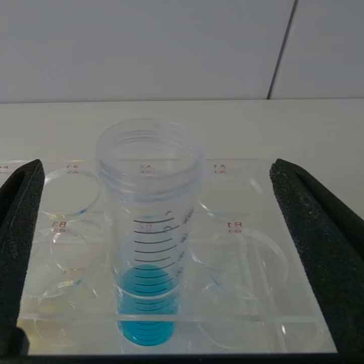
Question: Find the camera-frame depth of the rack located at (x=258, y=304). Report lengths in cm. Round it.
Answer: It's about 20 centimeters away.

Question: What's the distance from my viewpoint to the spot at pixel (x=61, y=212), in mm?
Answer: That's 229 millimeters.

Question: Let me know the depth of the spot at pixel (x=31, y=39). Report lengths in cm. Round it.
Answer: Approximately 29 centimeters.

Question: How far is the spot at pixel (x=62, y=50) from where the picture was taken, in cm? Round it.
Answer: The camera is 30 centimeters from the spot at pixel (x=62, y=50).

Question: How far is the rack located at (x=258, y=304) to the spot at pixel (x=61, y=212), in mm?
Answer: They're about 144 millimeters apart.

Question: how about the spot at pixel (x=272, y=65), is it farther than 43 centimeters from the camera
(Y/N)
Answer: N

